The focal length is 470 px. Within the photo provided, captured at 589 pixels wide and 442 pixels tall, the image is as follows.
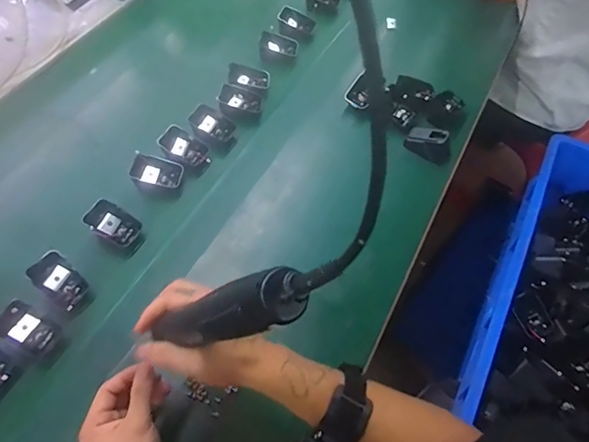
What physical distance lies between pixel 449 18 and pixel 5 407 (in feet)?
3.149

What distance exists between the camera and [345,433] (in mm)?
419

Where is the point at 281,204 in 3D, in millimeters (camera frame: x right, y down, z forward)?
(-18, -24, 681)

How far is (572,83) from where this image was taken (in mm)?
885

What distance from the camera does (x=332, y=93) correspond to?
2.598ft

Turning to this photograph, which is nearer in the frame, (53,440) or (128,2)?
(53,440)

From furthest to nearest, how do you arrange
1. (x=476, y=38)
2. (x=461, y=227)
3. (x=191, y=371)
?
(x=461, y=227) > (x=476, y=38) > (x=191, y=371)

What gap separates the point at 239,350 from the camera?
419 mm

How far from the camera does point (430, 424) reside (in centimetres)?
39.3

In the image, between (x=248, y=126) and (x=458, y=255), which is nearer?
(x=248, y=126)

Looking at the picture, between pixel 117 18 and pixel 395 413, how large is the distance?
86.3 centimetres

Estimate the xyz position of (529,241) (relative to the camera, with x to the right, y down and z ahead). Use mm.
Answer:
(410, 35, 806)

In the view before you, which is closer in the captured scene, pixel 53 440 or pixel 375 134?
pixel 53 440

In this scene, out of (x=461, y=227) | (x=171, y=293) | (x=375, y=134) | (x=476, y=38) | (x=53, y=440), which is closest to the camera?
(x=171, y=293)

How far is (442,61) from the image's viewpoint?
0.842 metres

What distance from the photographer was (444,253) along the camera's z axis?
0.986 meters

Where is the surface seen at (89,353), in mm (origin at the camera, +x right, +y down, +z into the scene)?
(-239, 154, 571)

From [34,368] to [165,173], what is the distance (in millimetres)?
289

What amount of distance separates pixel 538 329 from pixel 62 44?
92.6cm

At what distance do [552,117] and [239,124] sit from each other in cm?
66.7

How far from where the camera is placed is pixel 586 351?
2.323 feet

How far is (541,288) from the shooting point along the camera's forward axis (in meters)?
0.752

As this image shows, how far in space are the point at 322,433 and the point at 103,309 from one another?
0.321 m
